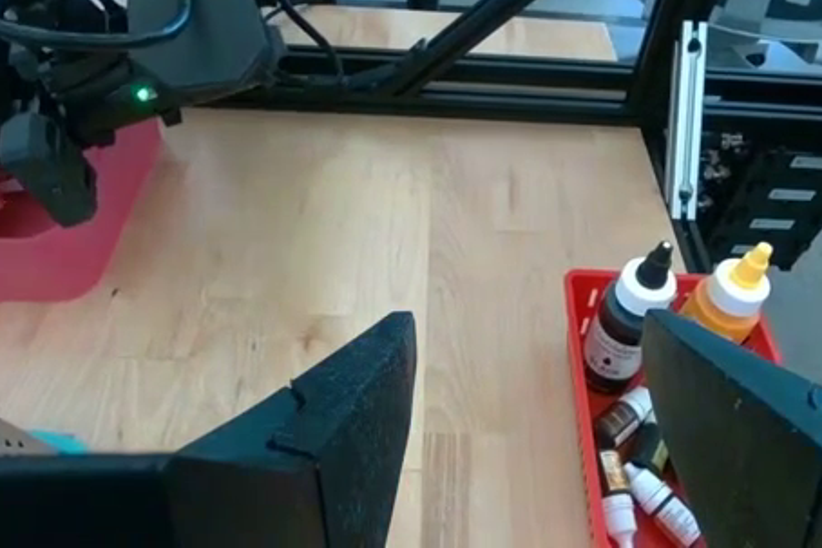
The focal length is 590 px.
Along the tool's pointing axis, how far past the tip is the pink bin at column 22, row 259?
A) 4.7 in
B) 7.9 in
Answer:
B)
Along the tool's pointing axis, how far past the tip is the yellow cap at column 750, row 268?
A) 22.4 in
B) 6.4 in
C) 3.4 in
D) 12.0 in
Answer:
B)
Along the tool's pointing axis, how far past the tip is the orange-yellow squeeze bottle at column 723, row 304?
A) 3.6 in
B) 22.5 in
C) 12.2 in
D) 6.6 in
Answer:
D)
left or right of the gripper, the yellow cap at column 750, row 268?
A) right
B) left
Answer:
A)
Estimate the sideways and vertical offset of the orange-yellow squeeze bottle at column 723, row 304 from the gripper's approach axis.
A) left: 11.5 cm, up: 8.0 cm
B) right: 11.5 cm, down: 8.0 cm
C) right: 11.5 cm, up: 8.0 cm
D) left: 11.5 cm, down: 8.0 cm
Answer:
B)
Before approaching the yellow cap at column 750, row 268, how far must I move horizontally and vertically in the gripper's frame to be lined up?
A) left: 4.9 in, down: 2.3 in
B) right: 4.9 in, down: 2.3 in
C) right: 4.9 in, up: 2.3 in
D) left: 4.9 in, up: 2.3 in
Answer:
B)
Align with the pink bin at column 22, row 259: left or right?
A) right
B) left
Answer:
B)
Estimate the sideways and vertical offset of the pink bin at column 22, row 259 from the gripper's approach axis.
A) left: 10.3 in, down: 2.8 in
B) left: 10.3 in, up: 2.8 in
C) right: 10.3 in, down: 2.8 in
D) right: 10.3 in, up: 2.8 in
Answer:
A)
